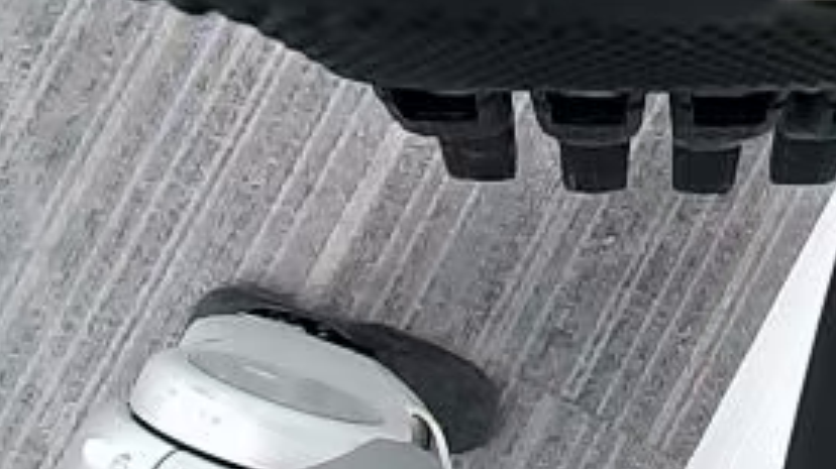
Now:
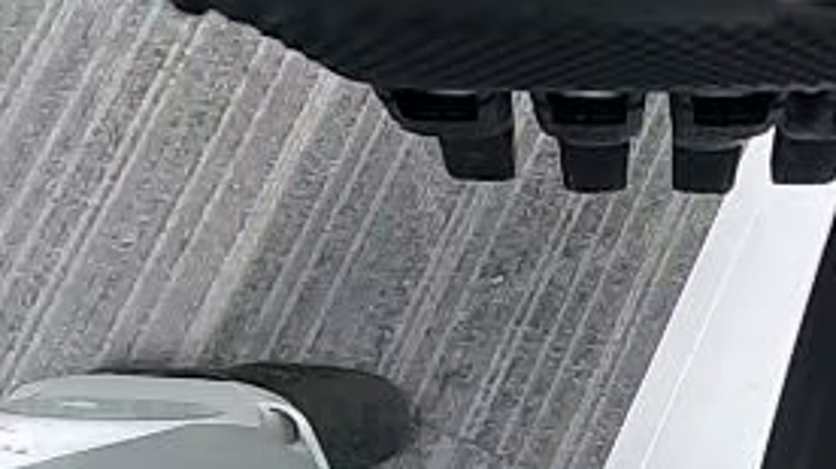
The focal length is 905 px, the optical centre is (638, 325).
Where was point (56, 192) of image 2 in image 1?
[192, 131]
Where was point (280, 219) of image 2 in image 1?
[400, 169]
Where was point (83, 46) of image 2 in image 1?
out of view
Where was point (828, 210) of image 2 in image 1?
out of view
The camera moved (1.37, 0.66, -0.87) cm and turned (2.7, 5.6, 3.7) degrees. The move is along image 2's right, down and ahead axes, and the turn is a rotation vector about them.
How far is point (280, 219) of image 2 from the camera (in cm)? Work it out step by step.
In image 1: (400, 169)
Lens distortion: small
Without the rotation = (400, 169) rotated by (-2.7, -5.6, -3.7) degrees = (296, 227)
Shift in x = 296 - 280 = 16 px
Pixels from centre = 296 - 638 = -342 px
Depth = (focal length · move right - pixels from centre · move ahead) / shift = (905 · 1.37 - (-342) · (-0.87)) / 16 = (1239.85 - 297.54) / 16 = 942.31 / 16 = 58.9 cm
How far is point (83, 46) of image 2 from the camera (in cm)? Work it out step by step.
In image 1: out of view, so can't triangulate
Estimated depth ≈ 57.1 cm
